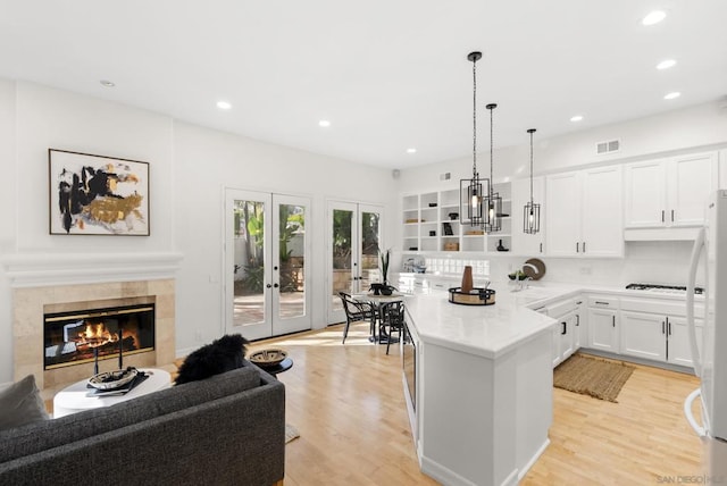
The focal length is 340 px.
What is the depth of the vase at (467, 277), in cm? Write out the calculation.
Opposite edges: (467, 265), (467, 293)
Physical size: about 25.2 cm
Apparent size = 293 - 265 = 28 px
Depth = focal length * physical size / apparent size = 340 * 25.2 / 28 = 306.0 cm
